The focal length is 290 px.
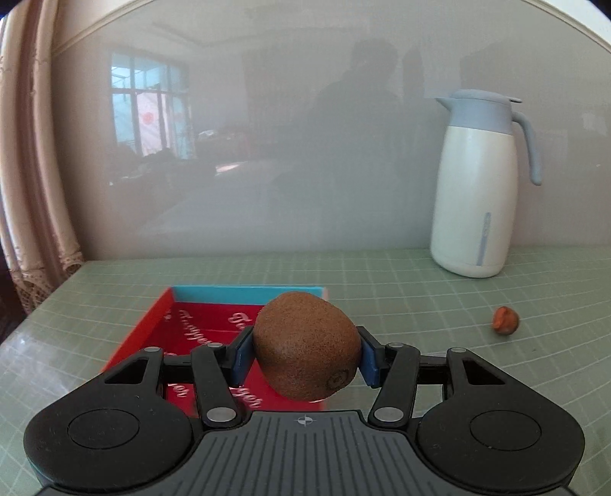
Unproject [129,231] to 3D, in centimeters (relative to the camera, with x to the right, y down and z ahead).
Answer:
(-35.9, -6.5, 50.0)

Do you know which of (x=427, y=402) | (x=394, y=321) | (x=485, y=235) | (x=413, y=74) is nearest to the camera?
(x=427, y=402)

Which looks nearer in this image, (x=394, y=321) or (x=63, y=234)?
(x=394, y=321)

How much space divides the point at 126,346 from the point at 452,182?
40.8 centimetres

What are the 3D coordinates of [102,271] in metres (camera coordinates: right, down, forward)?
(-0.380, 0.015, 0.437)

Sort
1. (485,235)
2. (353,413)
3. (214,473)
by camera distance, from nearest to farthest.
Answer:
(214,473) < (353,413) < (485,235)

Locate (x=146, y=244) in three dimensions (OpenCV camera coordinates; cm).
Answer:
(-31.9, -3.9, 50.9)

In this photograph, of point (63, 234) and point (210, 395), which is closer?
point (210, 395)

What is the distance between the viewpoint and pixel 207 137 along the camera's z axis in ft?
1.372

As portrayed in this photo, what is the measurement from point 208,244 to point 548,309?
55.6 centimetres

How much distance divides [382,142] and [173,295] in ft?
1.187

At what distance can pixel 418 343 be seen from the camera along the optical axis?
0.263m

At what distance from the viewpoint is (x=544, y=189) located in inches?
15.49

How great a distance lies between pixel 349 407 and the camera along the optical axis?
20.6cm

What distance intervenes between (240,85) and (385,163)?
0.865 ft

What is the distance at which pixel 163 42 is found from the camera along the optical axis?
0.341 meters

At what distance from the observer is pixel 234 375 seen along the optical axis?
0.315 feet

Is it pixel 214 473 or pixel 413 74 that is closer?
pixel 214 473

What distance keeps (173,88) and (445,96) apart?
0.448 m

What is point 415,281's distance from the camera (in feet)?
1.198

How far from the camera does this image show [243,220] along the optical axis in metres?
0.476

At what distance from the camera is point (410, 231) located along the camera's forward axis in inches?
18.17

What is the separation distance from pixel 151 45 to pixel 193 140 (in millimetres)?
220
